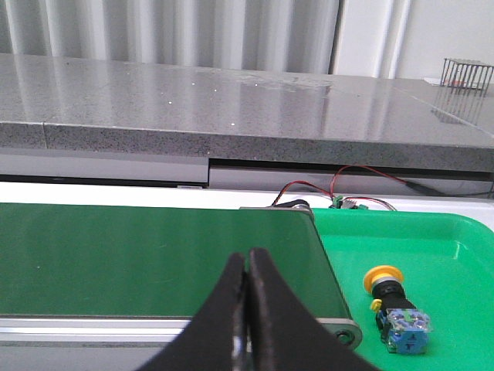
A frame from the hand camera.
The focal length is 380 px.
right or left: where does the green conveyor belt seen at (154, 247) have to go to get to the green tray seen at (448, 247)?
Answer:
right
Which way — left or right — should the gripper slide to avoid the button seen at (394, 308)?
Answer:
left
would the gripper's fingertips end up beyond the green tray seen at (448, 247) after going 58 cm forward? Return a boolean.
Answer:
true
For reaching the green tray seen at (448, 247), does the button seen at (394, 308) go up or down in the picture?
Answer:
up
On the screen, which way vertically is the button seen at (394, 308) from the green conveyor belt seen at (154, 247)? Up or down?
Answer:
down
